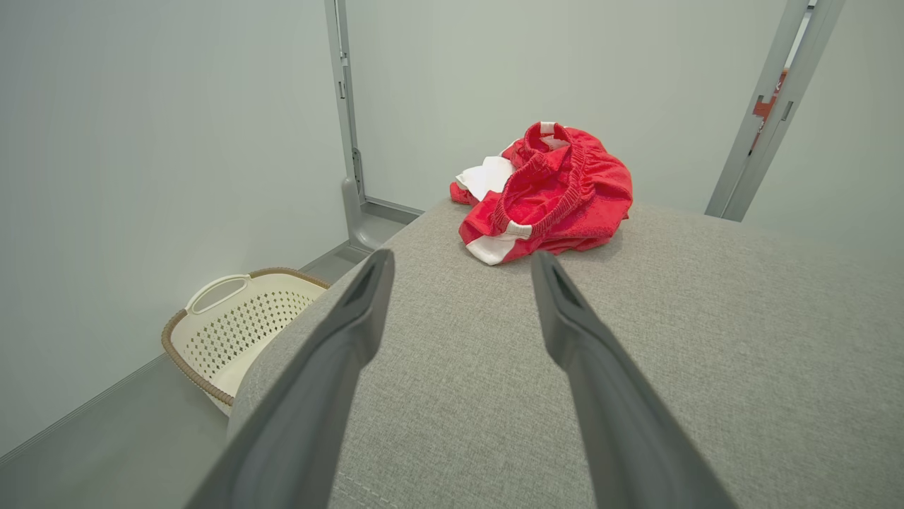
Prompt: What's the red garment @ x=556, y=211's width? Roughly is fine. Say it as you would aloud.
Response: eleven centimetres

